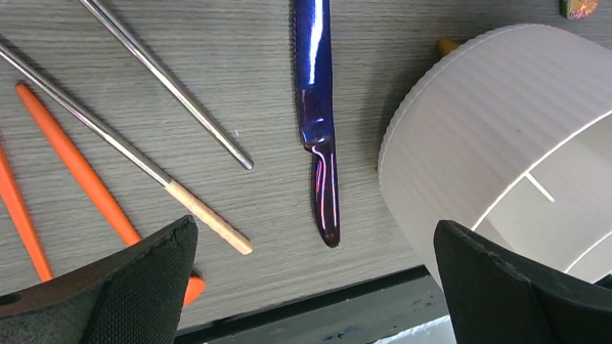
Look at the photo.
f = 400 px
Measured left/right from the fingertips, the long silver chopstick @ (92, 3) sits eight centimetres left.
Of the orange chopstick @ (10, 190) and the dark blue knife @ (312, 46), the fingertips are closer to the dark blue knife.
Counting only the direction the gripper points, the long silver chopstick @ (92, 3) is ahead of the jaw tips by six centimetres.
